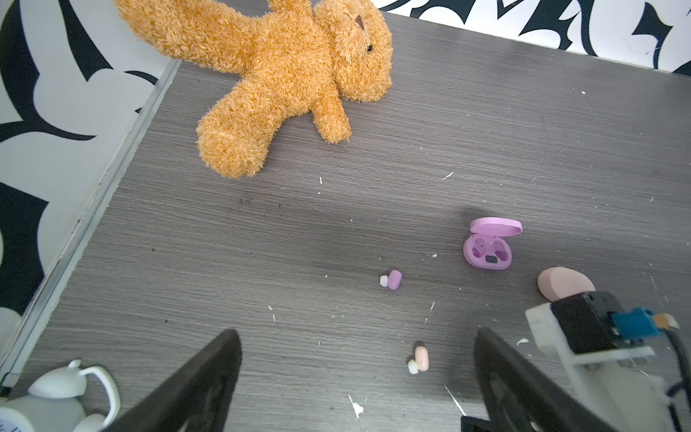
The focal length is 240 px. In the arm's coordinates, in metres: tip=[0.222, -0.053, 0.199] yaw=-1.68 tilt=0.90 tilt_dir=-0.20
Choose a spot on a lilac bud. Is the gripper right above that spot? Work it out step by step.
Lilac bud: pixel (393, 280)
Spot straight below the gripper: (332, 332)
Gap right in the picture ≈ 0.069 m
Gap up in the picture ≈ 0.051 m
Picture right, in the arm's axes = (cos(yaw), sin(yaw)) = (cos(-1.68), sin(-1.68)) = (-0.109, -0.994)
Picture up, in the arm's axes = (-sin(yaw), cos(yaw)) = (0.994, -0.109)
Move = gap right · picture right + gap up · picture up = 0.069 · (-0.109, -0.994) + 0.051 · (0.994, -0.109) = (0.043, -0.074) m
New position = tip + move = (0.222, -0.053) + (0.043, -0.074) = (0.265, -0.127) m
Distance to move = √(0.043² + (-0.074)²) = 0.086 m
Lined up (within 0.02 m)? 0.086 ≥ 0.02, so no
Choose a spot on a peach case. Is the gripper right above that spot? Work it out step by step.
Peach case: pixel (564, 286)
Spot straight below the gripper: (332, 332)
Gap right in the picture ≈ 0.278 m
Gap up in the picture ≈ 0.044 m
Picture right, in the arm's axes = (cos(yaw), sin(yaw)) = (cos(-1.68), sin(-1.68)) = (-0.109, -0.994)
Picture up, in the arm's axes = (-sin(yaw), cos(yaw)) = (0.994, -0.109)
Move = gap right · picture right + gap up · picture up = 0.278 · (-0.109, -0.994) + 0.044 · (0.994, -0.109) = (0.013, -0.281) m
New position = tip + move = (0.222, -0.053) + (0.013, -0.281) = (0.235, -0.334) m
Distance to move = √(0.013² + (-0.281)²) = 0.281 m
Lined up (within 0.02 m)? 0.281 ≥ 0.02, so no
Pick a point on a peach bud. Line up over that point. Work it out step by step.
Peach bud: pixel (421, 358)
Spot straight below the gripper: (332, 332)
Gap right in the picture ≈ 0.095 m
Gap up in the picture ≈ -0.025 m
Picture right, in the arm's axes = (cos(yaw), sin(yaw)) = (cos(-1.68), sin(-1.68)) = (-0.109, -0.994)
Picture up, in the arm's axes = (-sin(yaw), cos(yaw)) = (0.994, -0.109)
Move = gap right · picture right + gap up · picture up = 0.095 · (-0.109, -0.994) + (-0.025) · (0.994, -0.109) = (-0.035, -0.092) m
New position = tip + move = (0.222, -0.053) + (-0.035, -0.092) = (0.187, -0.145) m
Distance to move = √((-0.035)² + (-0.092)²) = 0.098 m
Lined up before the move (within 0.02 m)? 0.098 ≥ 0.02, so no
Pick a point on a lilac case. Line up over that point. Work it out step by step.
Lilac case: pixel (488, 250)
Spot straight below the gripper: (332, 332)
Gap right in the picture ≈ 0.194 m
Gap up in the picture ≈ 0.086 m
Picture right, in the arm's axes = (cos(yaw), sin(yaw)) = (cos(-1.68), sin(-1.68)) = (-0.109, -0.994)
Picture up, in the arm's axes = (-sin(yaw), cos(yaw)) = (0.994, -0.109)
Move = gap right · picture right + gap up · picture up = 0.194 · (-0.109, -0.994) + 0.086 · (0.994, -0.109) = (0.064, -0.202) m
New position = tip + move = (0.222, -0.053) + (0.064, -0.202) = (0.286, -0.255) m
Distance to move = √(0.064² + (-0.202)²) = 0.212 m
Lined up before the move (within 0.02 m)? 0.212 ≥ 0.02, so no
